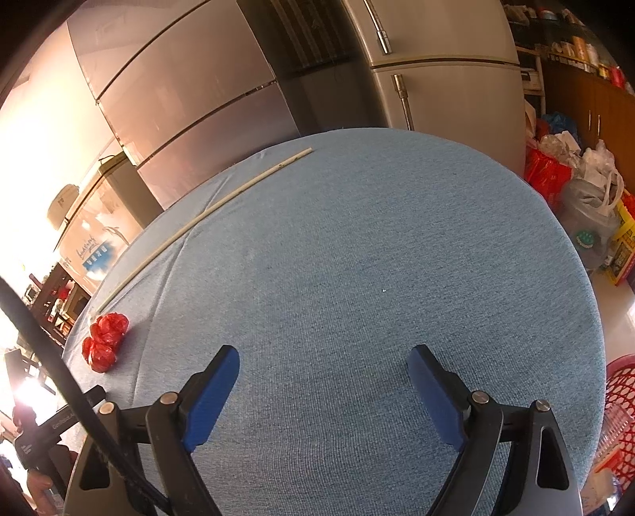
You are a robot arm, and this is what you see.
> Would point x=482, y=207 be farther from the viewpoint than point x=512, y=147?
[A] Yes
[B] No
B
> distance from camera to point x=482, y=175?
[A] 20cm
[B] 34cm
A
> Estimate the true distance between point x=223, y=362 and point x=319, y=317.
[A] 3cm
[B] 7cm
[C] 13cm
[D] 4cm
B
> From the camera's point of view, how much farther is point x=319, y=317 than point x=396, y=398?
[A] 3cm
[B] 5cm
B
